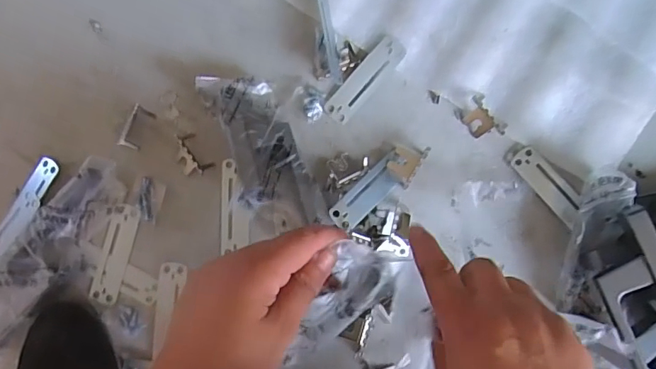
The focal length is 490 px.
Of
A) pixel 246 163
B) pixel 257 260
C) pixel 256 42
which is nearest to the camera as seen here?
pixel 257 260

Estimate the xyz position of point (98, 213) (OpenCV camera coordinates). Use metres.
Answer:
(-0.221, 0.028, 0.467)

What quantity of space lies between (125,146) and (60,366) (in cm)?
21.0

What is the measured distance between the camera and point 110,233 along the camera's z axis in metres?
0.47

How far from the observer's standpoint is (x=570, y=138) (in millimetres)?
462

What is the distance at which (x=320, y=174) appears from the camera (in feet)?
1.54

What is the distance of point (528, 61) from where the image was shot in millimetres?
461

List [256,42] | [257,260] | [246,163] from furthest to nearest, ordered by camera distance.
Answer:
[256,42] > [246,163] > [257,260]

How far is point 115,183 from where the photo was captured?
0.47 metres

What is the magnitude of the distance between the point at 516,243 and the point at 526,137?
0.10 m

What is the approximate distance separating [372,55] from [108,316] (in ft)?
1.16

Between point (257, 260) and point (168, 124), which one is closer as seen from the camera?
point (257, 260)

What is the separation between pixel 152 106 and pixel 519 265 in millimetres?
384

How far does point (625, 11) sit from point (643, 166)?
150 millimetres

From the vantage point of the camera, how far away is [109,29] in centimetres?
47.9

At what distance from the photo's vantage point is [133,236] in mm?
471

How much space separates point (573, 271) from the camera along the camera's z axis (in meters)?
0.45

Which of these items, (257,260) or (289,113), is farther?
(289,113)

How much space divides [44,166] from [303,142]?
25.0cm

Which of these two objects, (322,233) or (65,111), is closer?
(322,233)

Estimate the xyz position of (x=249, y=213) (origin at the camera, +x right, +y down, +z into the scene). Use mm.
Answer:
(-76, 27, 465)

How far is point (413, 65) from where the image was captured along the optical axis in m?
0.47

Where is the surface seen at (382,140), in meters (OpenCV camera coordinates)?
(0.052, -0.043, 0.471)
